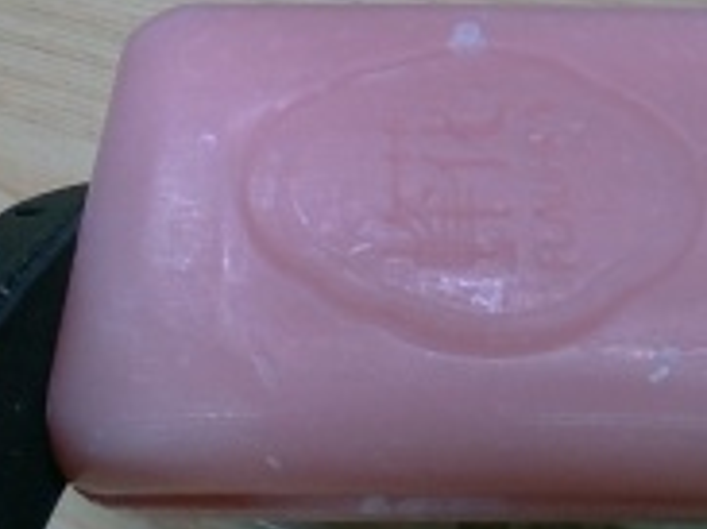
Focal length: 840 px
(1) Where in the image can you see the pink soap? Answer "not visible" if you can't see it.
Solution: (480, 256)
